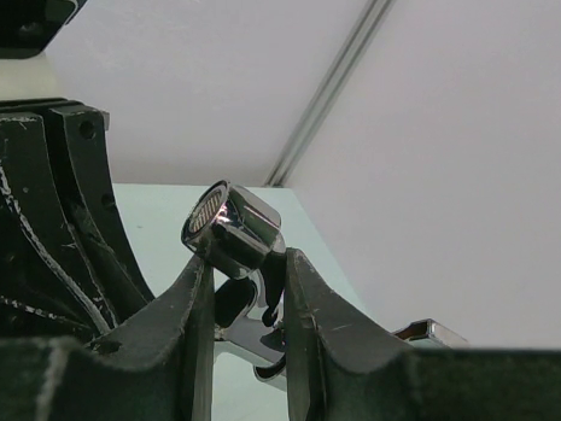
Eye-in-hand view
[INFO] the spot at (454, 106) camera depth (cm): 73.1
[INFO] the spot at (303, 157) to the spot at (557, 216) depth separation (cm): 39.7
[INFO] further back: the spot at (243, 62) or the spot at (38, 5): spot at (243, 62)
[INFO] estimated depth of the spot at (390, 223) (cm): 83.0
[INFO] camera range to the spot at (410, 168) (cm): 79.4
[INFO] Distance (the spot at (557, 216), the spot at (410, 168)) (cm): 23.9
